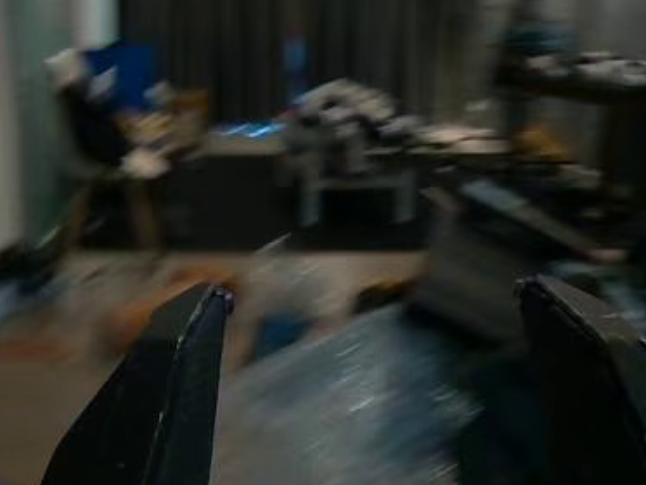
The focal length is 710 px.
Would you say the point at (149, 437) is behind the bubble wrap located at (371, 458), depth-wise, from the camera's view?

No.

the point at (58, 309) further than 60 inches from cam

No.

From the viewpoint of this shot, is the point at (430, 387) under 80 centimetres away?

Yes.

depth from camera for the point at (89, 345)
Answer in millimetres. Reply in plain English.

The camera is separated from the point at (89, 345) by 544 millimetres.

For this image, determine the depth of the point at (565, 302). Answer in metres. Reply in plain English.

From the lens, the point at (565, 302) is about 0.094 metres away.

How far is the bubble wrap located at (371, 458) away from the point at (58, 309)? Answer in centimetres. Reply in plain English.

Between the bubble wrap located at (371, 458) and the point at (58, 309), the distance is 37.4 centimetres.

